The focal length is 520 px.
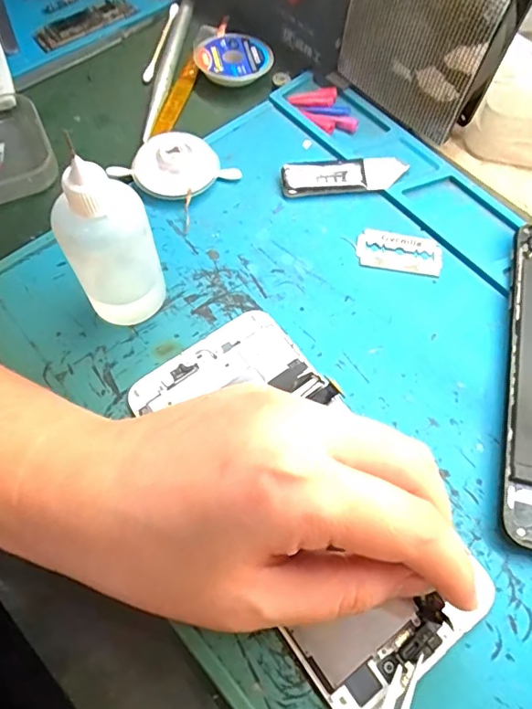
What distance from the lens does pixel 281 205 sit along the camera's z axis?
27.0 cm

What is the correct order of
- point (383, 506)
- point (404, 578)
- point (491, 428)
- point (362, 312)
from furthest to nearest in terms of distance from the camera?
point (362, 312) > point (491, 428) > point (404, 578) > point (383, 506)

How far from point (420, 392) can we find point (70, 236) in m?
0.159

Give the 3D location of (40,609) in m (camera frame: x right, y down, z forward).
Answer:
(-0.085, 0.096, 0.194)

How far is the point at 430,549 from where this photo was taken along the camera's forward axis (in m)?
0.149

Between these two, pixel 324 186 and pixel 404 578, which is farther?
pixel 324 186

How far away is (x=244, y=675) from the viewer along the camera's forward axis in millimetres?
185

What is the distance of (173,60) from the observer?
0.307 metres

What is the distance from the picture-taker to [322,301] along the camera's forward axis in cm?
24.9

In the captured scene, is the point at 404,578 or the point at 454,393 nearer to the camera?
the point at 404,578

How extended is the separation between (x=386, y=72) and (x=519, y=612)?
0.870 ft

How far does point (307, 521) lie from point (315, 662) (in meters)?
0.079

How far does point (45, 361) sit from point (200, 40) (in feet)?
0.697

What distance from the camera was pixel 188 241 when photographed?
26.0 cm

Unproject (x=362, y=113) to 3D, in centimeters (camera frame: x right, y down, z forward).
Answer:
(5.5, -13.6, 29.2)

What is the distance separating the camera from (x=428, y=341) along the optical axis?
0.242 meters

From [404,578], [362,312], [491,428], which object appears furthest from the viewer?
[362,312]

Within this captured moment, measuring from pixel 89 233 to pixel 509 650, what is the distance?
0.712 ft

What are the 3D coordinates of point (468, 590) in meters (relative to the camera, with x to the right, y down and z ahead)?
(0.064, 0.075, 0.163)

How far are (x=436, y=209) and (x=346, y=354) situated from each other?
0.099m

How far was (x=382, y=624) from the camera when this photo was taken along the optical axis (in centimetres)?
18.9

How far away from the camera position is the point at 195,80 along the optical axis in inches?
12.03

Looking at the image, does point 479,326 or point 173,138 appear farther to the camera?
point 173,138
